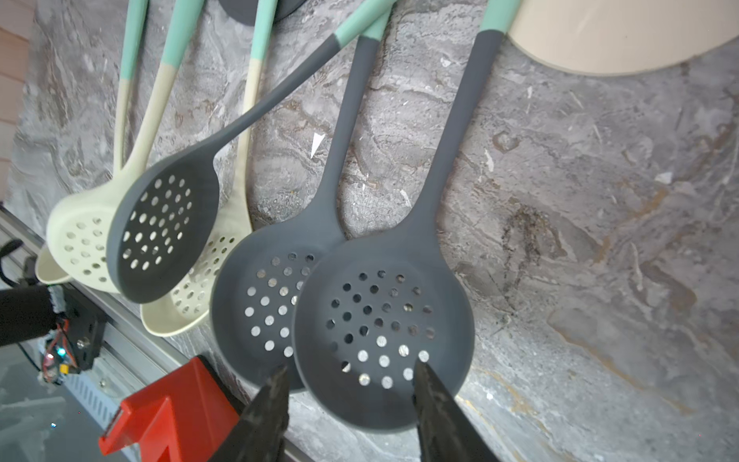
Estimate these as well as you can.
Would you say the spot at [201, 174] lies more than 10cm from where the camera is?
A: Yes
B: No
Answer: A: Yes
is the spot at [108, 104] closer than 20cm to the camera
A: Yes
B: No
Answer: B: No
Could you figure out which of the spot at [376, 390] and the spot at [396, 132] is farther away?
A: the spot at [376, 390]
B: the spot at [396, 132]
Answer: B: the spot at [396, 132]
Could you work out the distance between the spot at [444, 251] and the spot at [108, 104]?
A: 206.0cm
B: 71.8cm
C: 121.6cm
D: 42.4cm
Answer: D: 42.4cm
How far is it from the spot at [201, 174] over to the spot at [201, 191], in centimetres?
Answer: 1.4cm.
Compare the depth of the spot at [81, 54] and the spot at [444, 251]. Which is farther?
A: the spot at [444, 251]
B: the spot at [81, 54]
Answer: B: the spot at [81, 54]
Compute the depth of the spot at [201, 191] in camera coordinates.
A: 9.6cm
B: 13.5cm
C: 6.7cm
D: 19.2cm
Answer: D: 19.2cm
